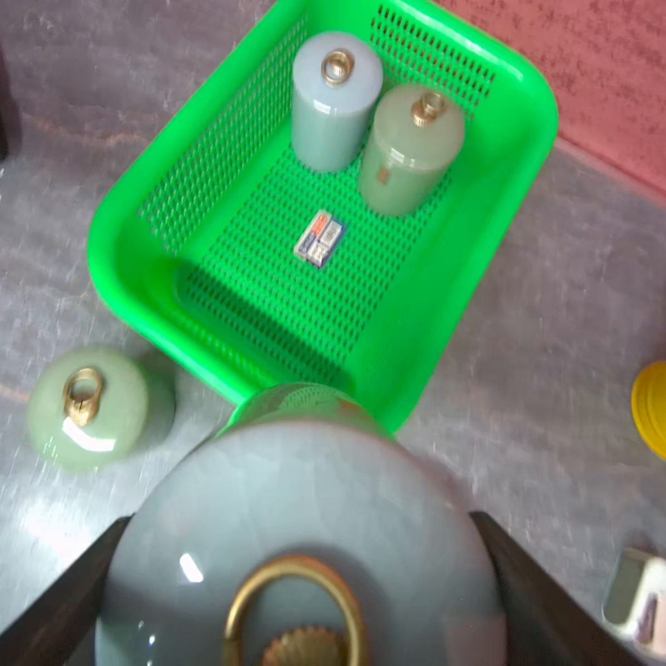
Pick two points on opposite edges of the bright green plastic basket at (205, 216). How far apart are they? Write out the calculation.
True size ≈ 26.5 cm
Opposite edges: (173, 118), (480, 280)
Size in pixels = √((480 − 173)² + (280 − 118)²) = 347 px
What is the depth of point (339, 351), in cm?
36.0
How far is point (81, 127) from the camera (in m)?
0.40
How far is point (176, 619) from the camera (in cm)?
6.6
